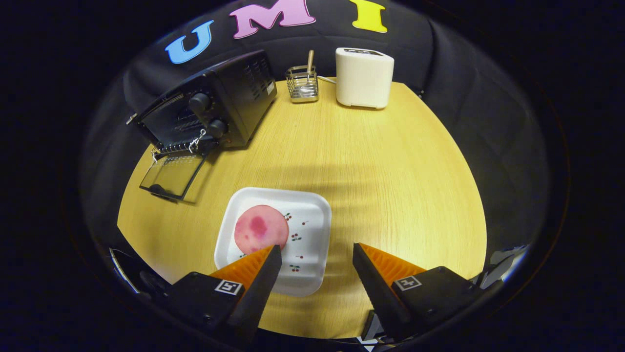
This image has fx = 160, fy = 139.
The spot at (217, 131) is how far from the pink food slice @ (261, 229), in cm? A rough figure will do. Use a full sentence. A string stretched from the pink food slice @ (261, 229) to the spot at (217, 131) would measure 20cm.
What's the distance to the spot at (253, 157) from the camera position, in cm? A rough figure will do. Use a full sentence. The distance from the camera to the spot at (253, 157) is 28cm.
What distance is the spot at (415, 121) from the camera at, in cm? A rough figure will do. Use a full sentence. The spot at (415, 121) sits 30cm from the camera.
